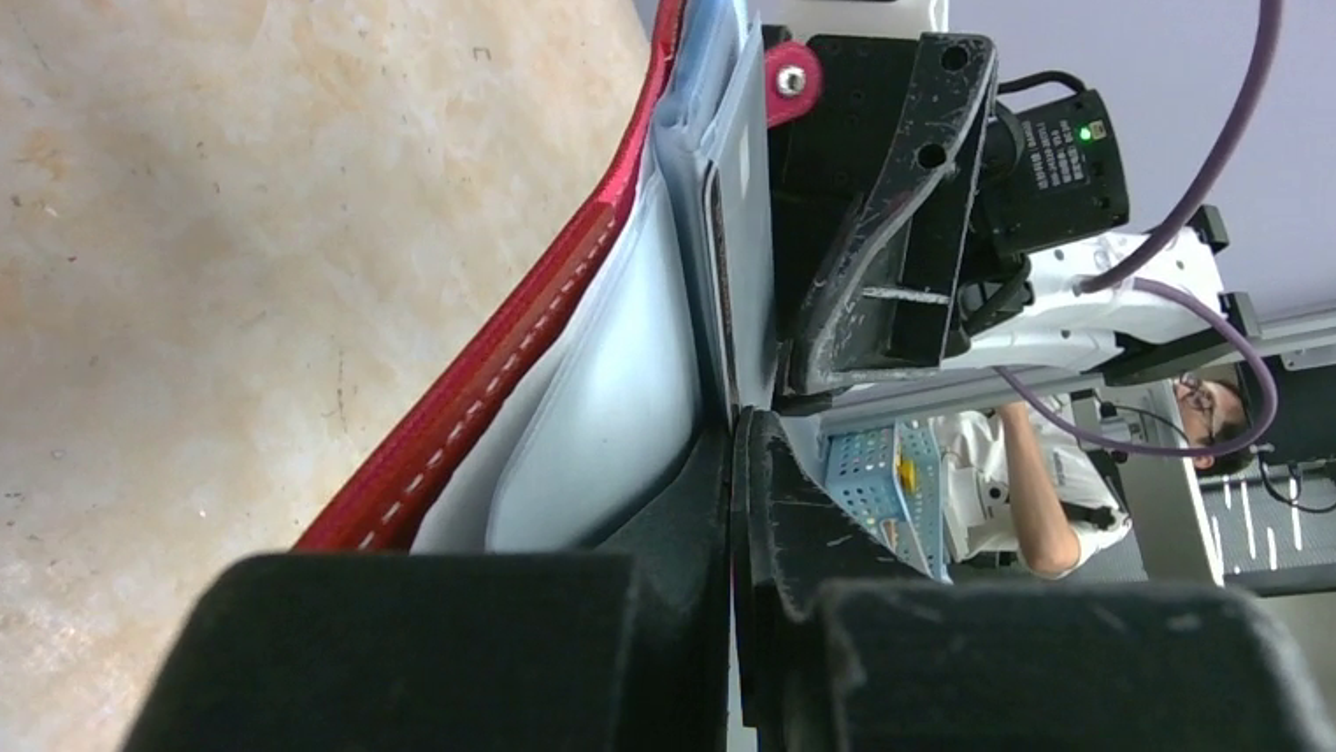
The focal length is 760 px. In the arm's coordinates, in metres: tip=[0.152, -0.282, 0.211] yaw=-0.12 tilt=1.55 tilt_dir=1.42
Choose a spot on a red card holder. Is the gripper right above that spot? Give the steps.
Red card holder: pixel (494, 361)
Spot straight below the gripper: (121, 579)
Offset right in the image ~ -0.059 m (as if seen from straight overhead; perspective puts the point's pixel right of the landing spot)
Offset up in the image ~ -0.019 m (as if seen from straight overhead; perspective puts the point's pixel above the landing spot)
Image right, in the arm's axes = (cos(yaw), sin(yaw)) = (cos(-0.12), sin(-0.12)) = (0.993, -0.120)
Image up, in the arm's axes = (-sin(yaw), cos(yaw)) = (0.120, 0.993)
Move = offset right * image right + offset up * image up = -0.059 * (0.993, -0.120) + (-0.019) * (0.120, 0.993) = (-0.061, -0.012) m
New position = tip + move = (0.152, -0.282) + (-0.061, -0.012) = (0.091, -0.294) m
Distance to move = sqrt((-0.061)**2 + (-0.012)**2) = 0.062 m
Lined up (within 0.02 m)? 0.062 >= 0.02, so no
